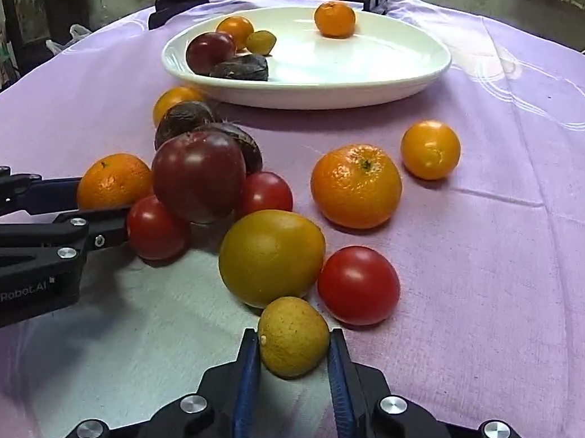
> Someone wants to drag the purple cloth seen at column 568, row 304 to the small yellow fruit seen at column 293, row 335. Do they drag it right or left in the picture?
left
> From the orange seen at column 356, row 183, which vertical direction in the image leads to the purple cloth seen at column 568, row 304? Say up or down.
down
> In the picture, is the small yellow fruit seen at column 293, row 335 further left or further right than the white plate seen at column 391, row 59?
left
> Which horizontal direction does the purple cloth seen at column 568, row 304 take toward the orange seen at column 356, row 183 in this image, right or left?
left
